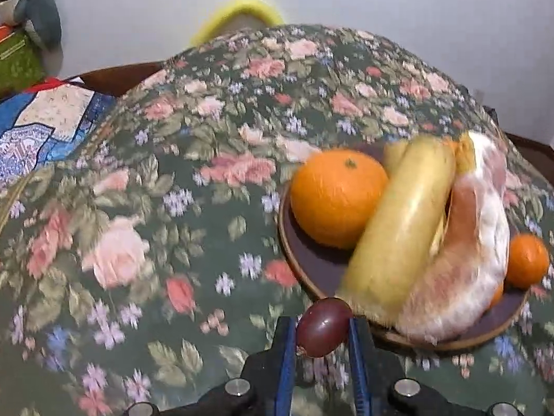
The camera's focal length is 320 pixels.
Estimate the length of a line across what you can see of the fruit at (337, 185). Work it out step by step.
Real size ≈ 6.1 cm
Endpoints: (313, 239), (353, 151)
Size in pixels = sqrt((353 - 313)^2 + (239 - 151)^2) = 97 px
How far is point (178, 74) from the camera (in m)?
0.433
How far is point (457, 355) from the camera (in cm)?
17.8
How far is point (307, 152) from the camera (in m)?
0.305
